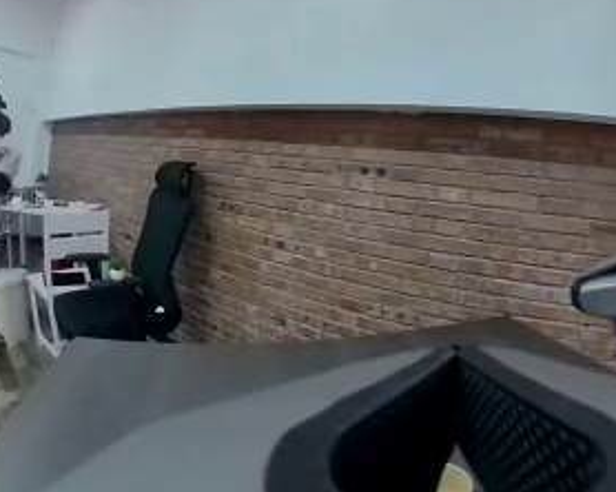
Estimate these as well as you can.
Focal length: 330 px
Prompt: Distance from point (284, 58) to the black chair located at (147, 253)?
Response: 4.0 feet.

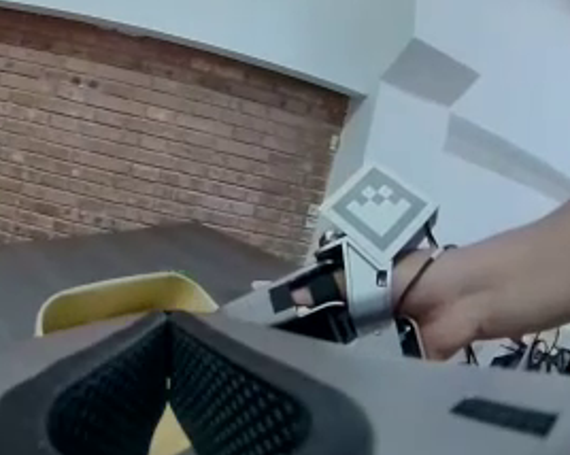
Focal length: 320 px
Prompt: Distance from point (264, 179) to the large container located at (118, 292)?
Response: 3.8 feet.

